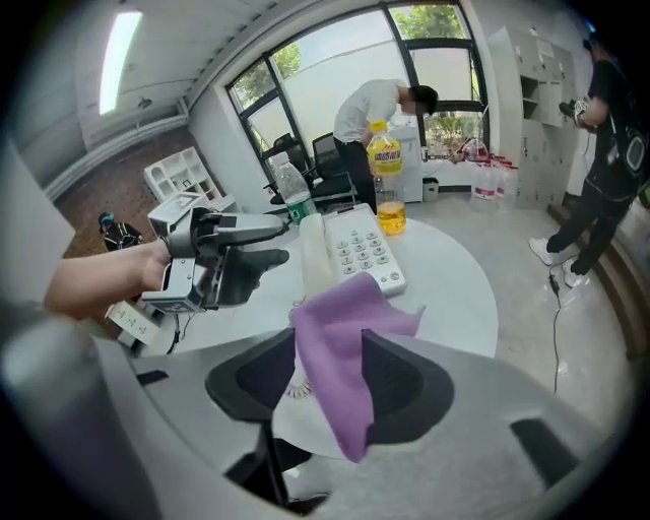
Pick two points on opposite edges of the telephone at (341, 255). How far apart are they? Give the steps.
Physical size: about 15.3 cm
Opposite edges: (302, 263), (388, 247)
Size in pixels = sqrt((388 - 302)^2 + (263 - 247)^2) = 87 px
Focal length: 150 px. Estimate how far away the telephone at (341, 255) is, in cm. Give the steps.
Depth = focal length * physical size / size in pixels = 150 * 15.3 / 87 = 26.4 cm
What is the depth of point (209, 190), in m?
2.483
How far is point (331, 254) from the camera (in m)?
0.280
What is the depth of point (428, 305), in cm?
20.1
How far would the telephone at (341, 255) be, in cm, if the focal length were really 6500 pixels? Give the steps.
Depth = focal length * physical size / size in pixels = 6500 * 15.3 / 87 = 1143.1 cm
